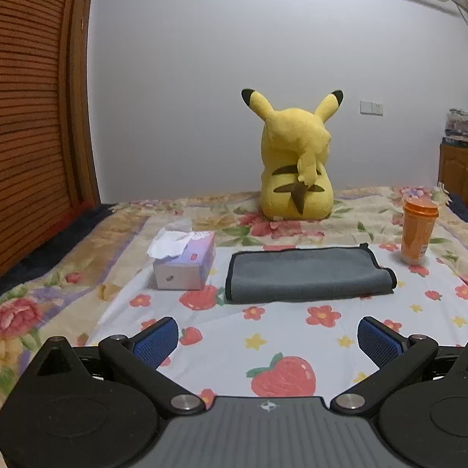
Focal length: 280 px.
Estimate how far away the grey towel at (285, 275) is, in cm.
51.0
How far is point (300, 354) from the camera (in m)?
0.35
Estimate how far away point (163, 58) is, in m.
1.39
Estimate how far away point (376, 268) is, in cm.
51.2
